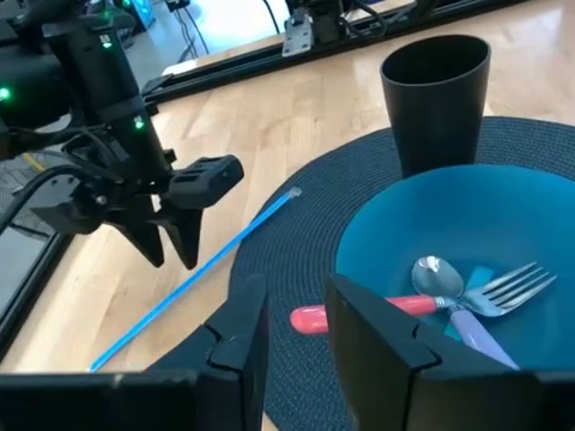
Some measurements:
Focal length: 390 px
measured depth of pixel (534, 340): 25 cm
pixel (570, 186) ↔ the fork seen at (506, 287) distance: 8 cm
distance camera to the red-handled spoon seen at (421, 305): 25 cm
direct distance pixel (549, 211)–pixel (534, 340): 9 cm
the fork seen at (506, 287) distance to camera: 28 cm
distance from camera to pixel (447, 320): 25 cm
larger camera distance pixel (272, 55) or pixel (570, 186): pixel (272, 55)
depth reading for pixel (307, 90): 60 cm
